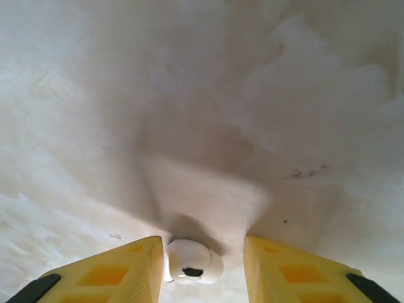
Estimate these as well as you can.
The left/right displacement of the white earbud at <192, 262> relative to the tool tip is 0.4 cm left.
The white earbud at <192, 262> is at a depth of 9.2 cm.
